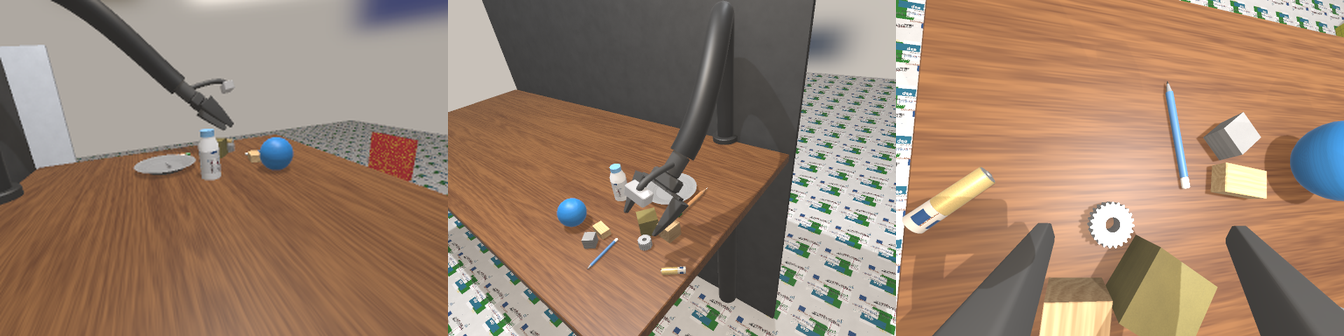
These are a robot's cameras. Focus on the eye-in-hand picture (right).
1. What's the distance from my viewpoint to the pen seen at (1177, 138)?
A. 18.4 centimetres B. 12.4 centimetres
A. 18.4 centimetres
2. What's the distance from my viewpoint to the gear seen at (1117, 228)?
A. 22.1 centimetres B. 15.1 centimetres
B. 15.1 centimetres
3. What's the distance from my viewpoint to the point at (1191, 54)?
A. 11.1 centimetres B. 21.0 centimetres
B. 21.0 centimetres
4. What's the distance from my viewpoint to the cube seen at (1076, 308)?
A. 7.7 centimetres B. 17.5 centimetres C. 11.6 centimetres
C. 11.6 centimetres
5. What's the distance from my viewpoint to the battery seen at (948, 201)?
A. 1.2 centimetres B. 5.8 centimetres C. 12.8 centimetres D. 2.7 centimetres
C. 12.8 centimetres
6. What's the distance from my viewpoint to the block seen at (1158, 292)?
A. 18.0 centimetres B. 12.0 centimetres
B. 12.0 centimetres
